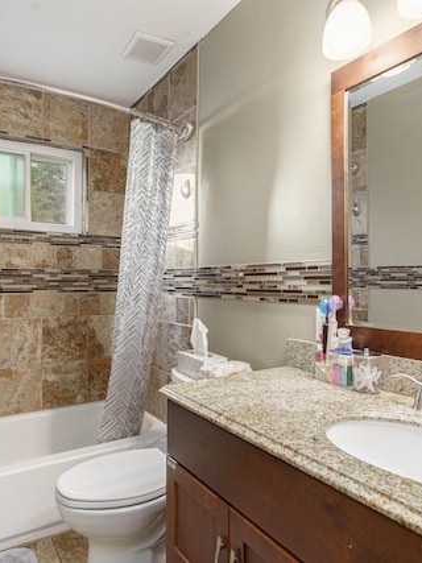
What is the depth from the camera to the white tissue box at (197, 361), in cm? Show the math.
Edge pixels: (177, 354), (227, 360)
True size across the view ≈ 23.7 cm
Apparent size = √((227 - 177)² + (360 - 354)²) = 50 px
Focal length ≈ 370 px
Distance from the camera = focal length × true size / apparent size = 370 × 23.7 / 50 = 175.4 cm
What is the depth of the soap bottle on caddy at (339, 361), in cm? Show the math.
Edge pixels: (340, 328), (340, 386)
True size across the view ≈ 17.8 cm
Apparent size = 386 - 328 = 58 px
Distance from the camera = focal length × true size / apparent size = 370 × 17.8 / 58 = 113.6 cm
